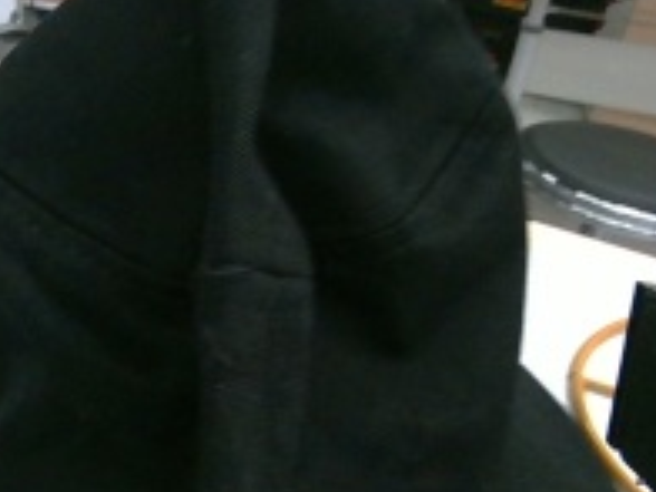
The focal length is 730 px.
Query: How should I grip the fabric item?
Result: Pinch a fold gently and lift slowly.
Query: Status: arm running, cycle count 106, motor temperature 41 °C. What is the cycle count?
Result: 106 cycles
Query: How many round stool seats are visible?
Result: One round stool seat is visible.
Query: How do the spot at (246, 276) and the surface at (604, 309) compare, which is closer to the camera? Answer in JSON.
Result: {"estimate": "spot at (246, 276)"}
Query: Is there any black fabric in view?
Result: Yes, black fabric fills most of the view.
Query: Note to self: check how much farther the surface at (326, 232) is from the camera than the surface at (229, 316). Give it in centimeters. Answer in JSON.
Result: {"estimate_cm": 6.4}
